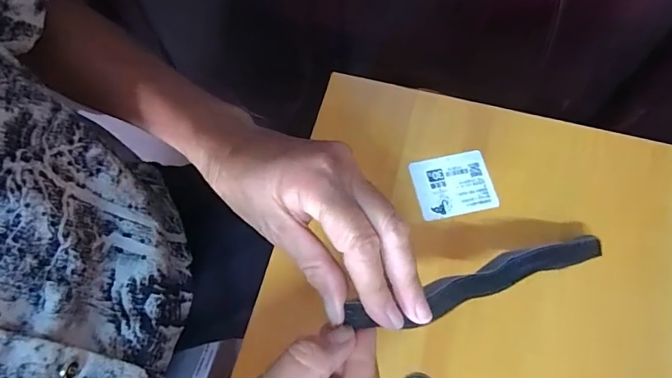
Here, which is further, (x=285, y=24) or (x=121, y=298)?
(x=285, y=24)

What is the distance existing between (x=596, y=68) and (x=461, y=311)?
0.303 m

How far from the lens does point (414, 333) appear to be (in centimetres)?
38.9

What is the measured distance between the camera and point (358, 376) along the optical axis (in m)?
0.211

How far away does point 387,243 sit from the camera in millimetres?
218

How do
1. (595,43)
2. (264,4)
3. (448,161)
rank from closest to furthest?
(448,161), (595,43), (264,4)

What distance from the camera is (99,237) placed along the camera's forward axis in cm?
27.6

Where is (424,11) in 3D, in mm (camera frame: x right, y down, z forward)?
(96, -193, 498)

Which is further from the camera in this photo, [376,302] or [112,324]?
[112,324]

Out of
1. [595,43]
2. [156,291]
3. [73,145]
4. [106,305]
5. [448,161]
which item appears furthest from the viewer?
[595,43]

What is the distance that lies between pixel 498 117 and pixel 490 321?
0.170 meters

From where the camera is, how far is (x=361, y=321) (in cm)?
22.7

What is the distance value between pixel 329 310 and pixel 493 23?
1.258 feet

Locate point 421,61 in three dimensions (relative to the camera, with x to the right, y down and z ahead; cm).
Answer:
(10.1, -15.1, 54.1)

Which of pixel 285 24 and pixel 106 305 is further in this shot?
pixel 285 24

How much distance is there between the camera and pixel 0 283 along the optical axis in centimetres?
21.5

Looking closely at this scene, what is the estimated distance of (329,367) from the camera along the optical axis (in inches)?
8.12

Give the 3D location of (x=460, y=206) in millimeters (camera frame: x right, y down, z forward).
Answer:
(96, 14, 353)

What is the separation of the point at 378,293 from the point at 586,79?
0.411 m

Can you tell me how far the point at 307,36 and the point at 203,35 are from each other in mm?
132

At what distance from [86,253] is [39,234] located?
3.7 cm

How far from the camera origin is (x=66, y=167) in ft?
0.817

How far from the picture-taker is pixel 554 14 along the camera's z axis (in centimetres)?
45.2
